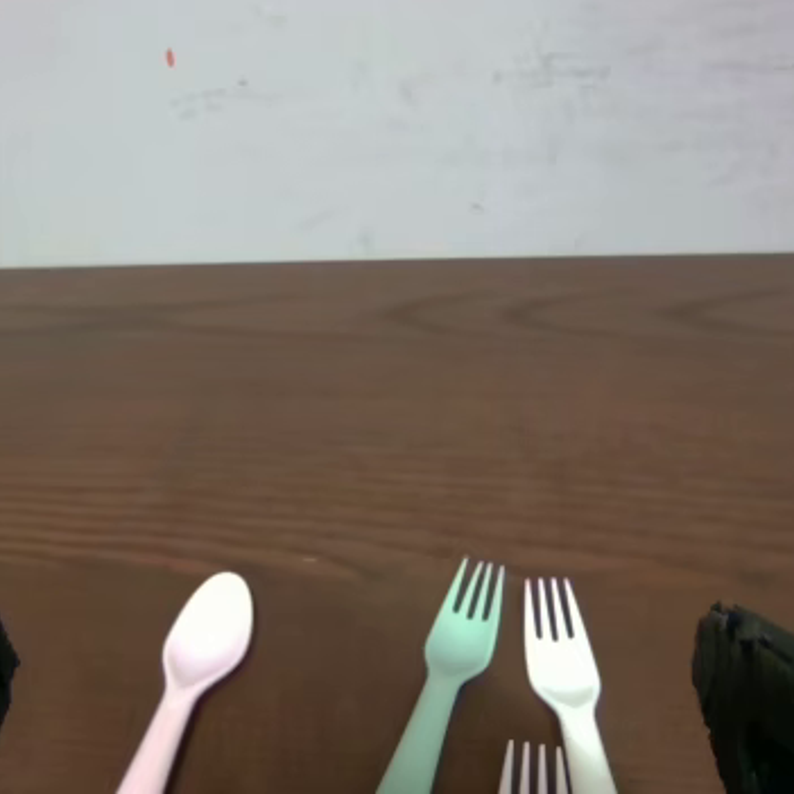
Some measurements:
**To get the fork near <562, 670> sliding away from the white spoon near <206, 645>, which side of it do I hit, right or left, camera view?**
left

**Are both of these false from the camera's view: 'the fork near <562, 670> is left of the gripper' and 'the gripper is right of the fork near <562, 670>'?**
yes

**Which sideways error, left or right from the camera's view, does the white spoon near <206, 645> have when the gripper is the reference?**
left

